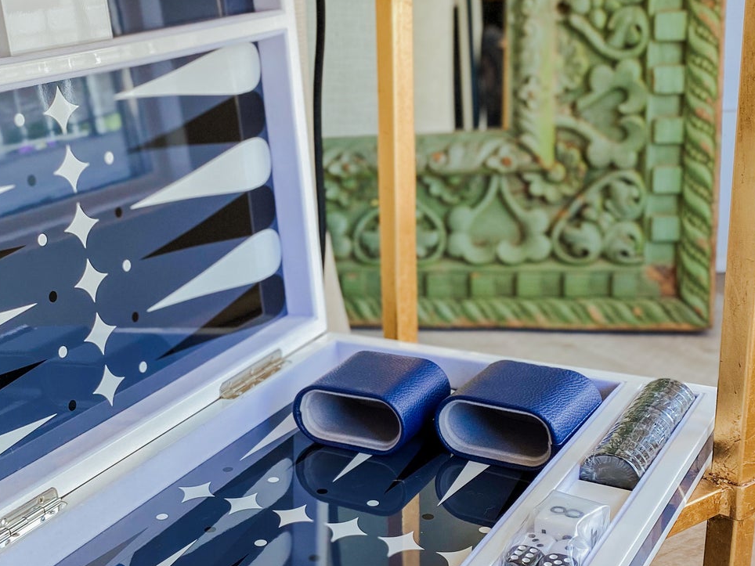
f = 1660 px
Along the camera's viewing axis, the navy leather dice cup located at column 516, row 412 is 0.797 m out.
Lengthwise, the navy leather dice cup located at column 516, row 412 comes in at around 0.081 m.
